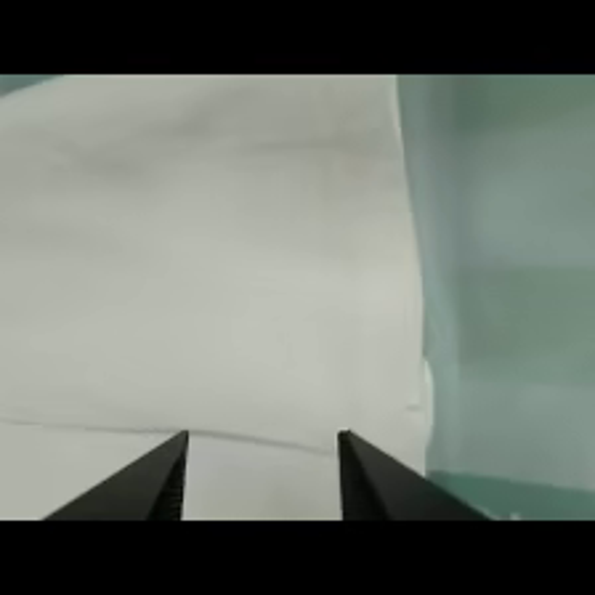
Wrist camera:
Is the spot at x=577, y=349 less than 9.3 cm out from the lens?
no
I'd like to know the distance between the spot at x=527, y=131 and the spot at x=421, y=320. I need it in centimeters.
6.7 cm
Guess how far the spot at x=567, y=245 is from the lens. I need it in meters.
0.175 m
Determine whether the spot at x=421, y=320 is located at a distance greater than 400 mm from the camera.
no
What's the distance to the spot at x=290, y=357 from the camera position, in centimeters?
23.8 cm
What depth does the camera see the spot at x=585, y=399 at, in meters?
0.197 m
